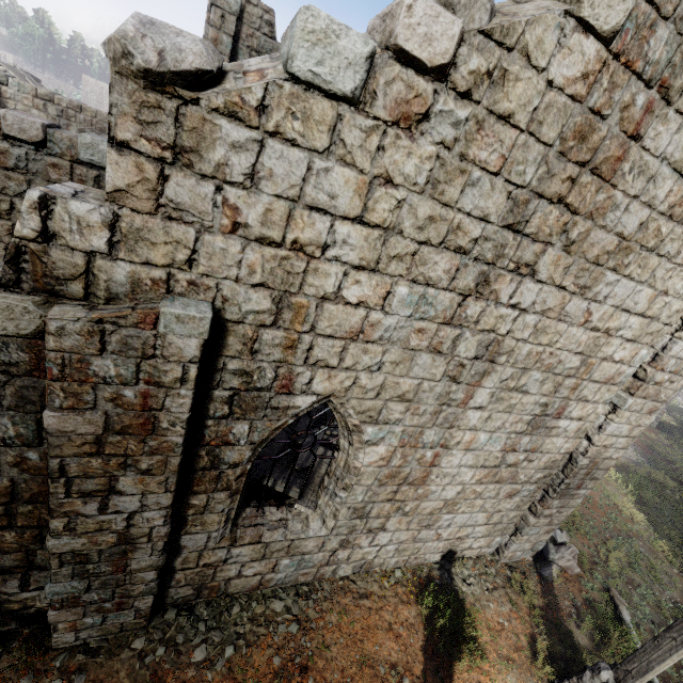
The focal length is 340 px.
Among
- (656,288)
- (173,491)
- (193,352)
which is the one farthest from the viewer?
(656,288)

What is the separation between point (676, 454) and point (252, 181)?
83.5 ft

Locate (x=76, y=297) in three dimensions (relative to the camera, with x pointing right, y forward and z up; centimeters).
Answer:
(-250, 321, 42)

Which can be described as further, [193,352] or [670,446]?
[670,446]

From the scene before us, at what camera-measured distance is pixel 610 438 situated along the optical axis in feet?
24.3

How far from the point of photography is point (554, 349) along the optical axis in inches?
230

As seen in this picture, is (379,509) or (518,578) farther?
(518,578)

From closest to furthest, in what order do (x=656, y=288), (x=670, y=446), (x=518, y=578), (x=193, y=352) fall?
(x=193, y=352) → (x=656, y=288) → (x=518, y=578) → (x=670, y=446)

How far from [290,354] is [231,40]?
10040 mm

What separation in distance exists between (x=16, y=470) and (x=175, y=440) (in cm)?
181

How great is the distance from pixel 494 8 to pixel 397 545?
889 cm

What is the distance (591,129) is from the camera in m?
3.97

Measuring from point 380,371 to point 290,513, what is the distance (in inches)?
139

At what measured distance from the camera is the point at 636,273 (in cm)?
546

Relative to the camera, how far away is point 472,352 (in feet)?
17.4

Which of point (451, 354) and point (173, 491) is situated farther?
point (451, 354)

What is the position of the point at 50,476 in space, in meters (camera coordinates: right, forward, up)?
(-3.16, 3.71, -1.47)

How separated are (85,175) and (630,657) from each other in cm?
1334

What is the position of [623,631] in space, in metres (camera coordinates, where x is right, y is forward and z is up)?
(6.72, 8.13, -6.90)

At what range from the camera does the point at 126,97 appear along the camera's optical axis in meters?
2.63

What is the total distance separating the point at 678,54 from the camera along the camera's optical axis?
3.80 meters

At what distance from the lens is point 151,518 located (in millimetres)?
4500

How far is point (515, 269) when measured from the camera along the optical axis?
472cm
